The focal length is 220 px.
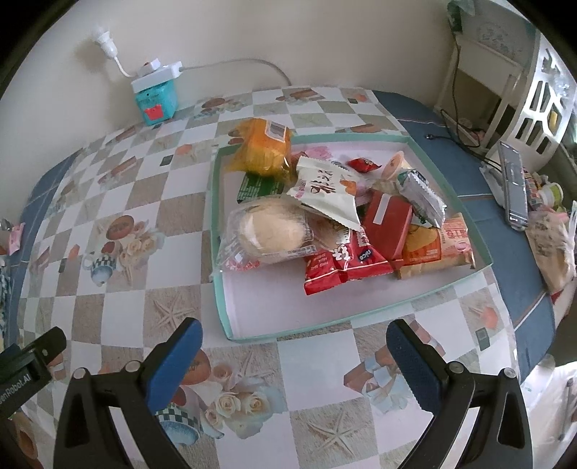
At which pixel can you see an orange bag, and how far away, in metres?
(263, 148), 0.191 metres

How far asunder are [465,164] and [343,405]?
17.74 inches

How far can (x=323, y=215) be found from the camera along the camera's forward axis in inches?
6.29

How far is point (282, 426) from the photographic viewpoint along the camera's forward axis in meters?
0.14

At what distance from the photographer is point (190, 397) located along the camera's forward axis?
0.14 meters

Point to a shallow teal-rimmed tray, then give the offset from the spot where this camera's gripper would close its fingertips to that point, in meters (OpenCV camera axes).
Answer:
(221, 288), offset (-0.058, -0.009, 0.040)

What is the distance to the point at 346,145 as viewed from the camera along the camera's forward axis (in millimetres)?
281

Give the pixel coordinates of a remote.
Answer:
(511, 184)

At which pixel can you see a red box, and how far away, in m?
(386, 224), 0.181 m

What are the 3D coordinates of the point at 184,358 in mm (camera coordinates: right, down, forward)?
(-48, 46, 82)

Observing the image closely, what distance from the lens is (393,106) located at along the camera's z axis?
392 millimetres

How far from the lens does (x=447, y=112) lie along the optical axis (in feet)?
1.43

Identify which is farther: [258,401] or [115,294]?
[115,294]

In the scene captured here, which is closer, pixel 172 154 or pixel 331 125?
pixel 172 154

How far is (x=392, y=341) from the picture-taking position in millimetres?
94

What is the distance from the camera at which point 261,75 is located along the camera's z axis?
14.94 inches

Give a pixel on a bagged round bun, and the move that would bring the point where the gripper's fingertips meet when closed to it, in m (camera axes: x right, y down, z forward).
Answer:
(268, 231), offset (-0.018, -0.053, 0.031)

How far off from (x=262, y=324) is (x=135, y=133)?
0.49 meters

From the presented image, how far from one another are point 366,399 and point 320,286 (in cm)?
10.4

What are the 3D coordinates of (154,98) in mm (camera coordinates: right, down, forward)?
(-278, -315, 299)

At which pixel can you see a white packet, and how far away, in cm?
(324,191), 16.3 cm

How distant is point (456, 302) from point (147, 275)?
0.33m

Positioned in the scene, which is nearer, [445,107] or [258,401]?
[258,401]
